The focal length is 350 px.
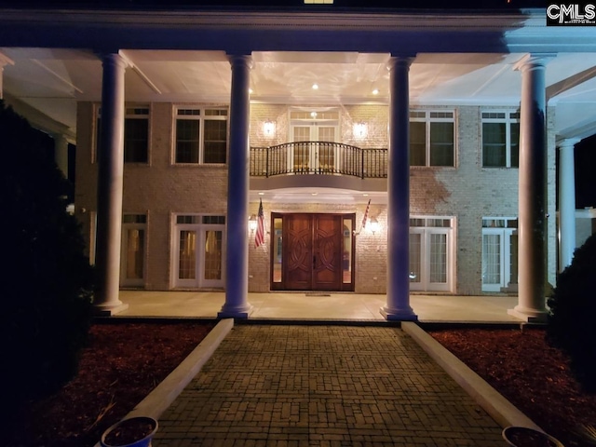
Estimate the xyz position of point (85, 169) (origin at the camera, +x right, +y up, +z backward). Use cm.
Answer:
(-737, 185, -1206)

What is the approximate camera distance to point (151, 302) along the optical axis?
10016 mm

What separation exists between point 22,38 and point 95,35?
1815mm

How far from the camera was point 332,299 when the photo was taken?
10758 millimetres

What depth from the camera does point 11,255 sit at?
132 inches

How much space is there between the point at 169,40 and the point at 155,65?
144 cm

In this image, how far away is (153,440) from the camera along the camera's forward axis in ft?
12.6

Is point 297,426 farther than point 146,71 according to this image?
No

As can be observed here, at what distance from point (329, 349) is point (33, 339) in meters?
4.77

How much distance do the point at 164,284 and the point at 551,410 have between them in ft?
35.4

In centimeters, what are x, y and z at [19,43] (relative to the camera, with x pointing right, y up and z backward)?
(-691, 446, -862)

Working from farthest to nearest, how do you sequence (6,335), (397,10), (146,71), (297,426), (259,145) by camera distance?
(259,145), (146,71), (397,10), (297,426), (6,335)

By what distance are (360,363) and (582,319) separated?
11.2 ft

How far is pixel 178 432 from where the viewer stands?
13.0 ft

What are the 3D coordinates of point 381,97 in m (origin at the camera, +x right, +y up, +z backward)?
(2.83, 4.28, -11.81)

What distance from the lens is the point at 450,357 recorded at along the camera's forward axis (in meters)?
6.02

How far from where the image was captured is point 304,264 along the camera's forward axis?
11.9 metres

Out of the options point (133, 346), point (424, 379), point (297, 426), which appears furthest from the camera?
point (133, 346)

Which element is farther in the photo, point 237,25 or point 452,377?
point 237,25

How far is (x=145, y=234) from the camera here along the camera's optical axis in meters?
12.0

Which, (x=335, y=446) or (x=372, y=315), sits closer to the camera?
(x=335, y=446)

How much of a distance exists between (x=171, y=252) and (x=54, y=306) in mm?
8628

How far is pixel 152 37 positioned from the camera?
860 cm
